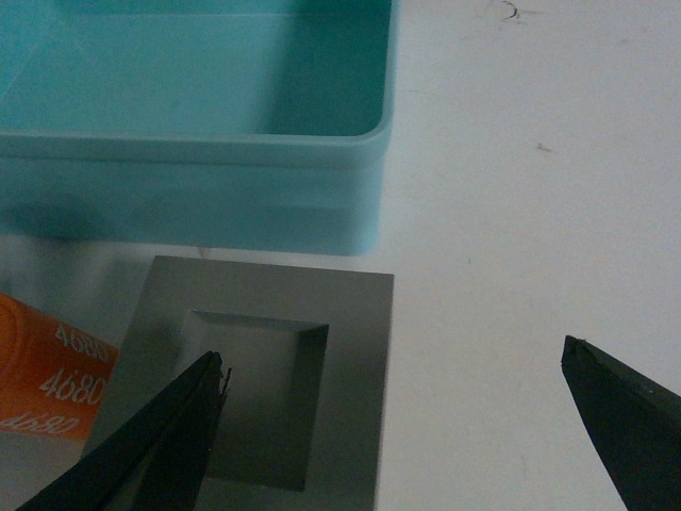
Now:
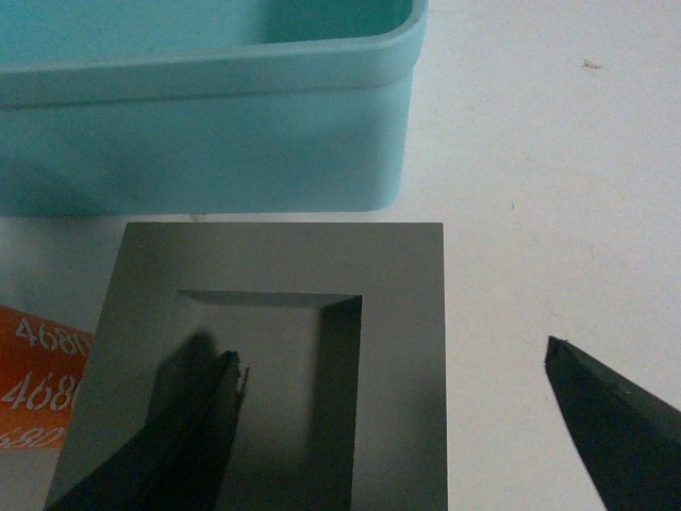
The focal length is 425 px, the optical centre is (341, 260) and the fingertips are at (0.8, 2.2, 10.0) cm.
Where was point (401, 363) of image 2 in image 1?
[354, 378]
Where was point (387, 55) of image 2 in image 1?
[361, 150]
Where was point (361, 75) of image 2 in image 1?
[342, 161]
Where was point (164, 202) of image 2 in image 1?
[175, 235]
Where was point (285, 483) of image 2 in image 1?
[258, 462]
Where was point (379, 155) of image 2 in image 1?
[356, 215]
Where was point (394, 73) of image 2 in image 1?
[367, 161]
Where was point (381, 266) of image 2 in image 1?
[343, 304]
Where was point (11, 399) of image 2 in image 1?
[46, 388]
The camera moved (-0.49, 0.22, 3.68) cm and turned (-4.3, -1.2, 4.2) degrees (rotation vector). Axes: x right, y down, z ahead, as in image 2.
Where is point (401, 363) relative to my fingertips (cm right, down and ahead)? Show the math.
Match in image 1: (354, 378)
Lens distortion: small
Corrected for the turn = (354, 378) rotated by (4.3, 1.2, -4.2) degrees = (370, 343)
Disparity in x = 370 − 401 = -31 px
Pixels from centre = 370 − 341 = 29 px
Depth = (focal length × move right − pixels from centre × move ahead) / disparity = (425 × (-0.49) − 29 × 3.68) / (-31) = (-208.25 − 106.72) / (-31) = -314.97 / (-31) = 10.2 cm
Right of the camera = (x − centre x) × depth / focal length = (401 − 341) × 10.2 / 425 = 1.4 cm
Down from the camera = (y − centre y) × depth / focal length = (363 − 260) × 10.2 / 425 = 2.5 cm
From the fingertips = (right, down, depth) − fingertips = (1.4, 2.5, 10.2) − (0.8, 2.2, 10.0) = (0.6, 0.3, 0.2) cm
Would closing now pinch that exact spot? yes
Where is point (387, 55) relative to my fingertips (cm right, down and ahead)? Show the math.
Match in image 1: (361, 150)
Lens distortion: small
Corrected for the turn = (361, 150) rotated by (4.3, 1.2, -4.2) degrees = (361, 114)
Disparity in y = 114 − 55 = 59 px
Pixels from centre = 114 − 260 = -146 px
Depth = (focal length × move down − pixels from centre × move ahead) / disparity = (425 × 0.22 − (-146) × 3.68) / 59 = (93.5 − (-537.28)) / 59 = 630.78 / 59 = 10.7 cm
Right of the camera = (x − centre x) × depth / focal length = (387 − 341) × 10.7 / 425 = 1.2 cm
Down from the camera = (y − centre y) × depth / focal length = (55 − 260) × 10.7 / 425 = -5.2 cm
From the fingertips = (right, down, depth) − fingertips = (1.2, -5.2, 10.7) − (0.8, 2.2, 10.0) = (0.4, -7.4, 0.7) cm
Would closing now pinch that exact spot? no
